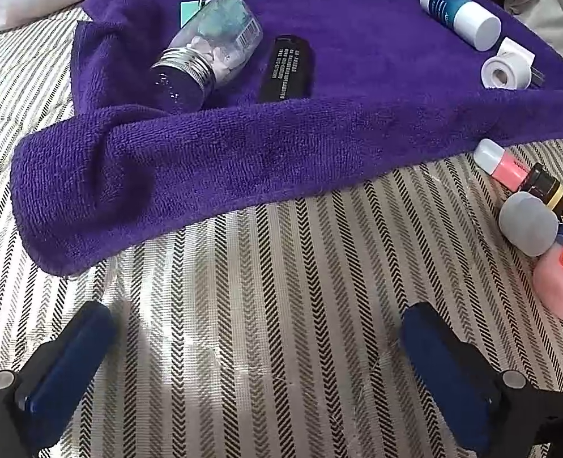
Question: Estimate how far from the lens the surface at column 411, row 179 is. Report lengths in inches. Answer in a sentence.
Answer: The range from the camera to the surface at column 411, row 179 is 5.9 inches.

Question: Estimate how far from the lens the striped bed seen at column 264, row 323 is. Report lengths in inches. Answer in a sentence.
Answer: The range from the camera to the striped bed seen at column 264, row 323 is 4.4 inches.

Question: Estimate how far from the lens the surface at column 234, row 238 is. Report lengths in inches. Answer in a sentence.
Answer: The range from the camera to the surface at column 234, row 238 is 5.0 inches.

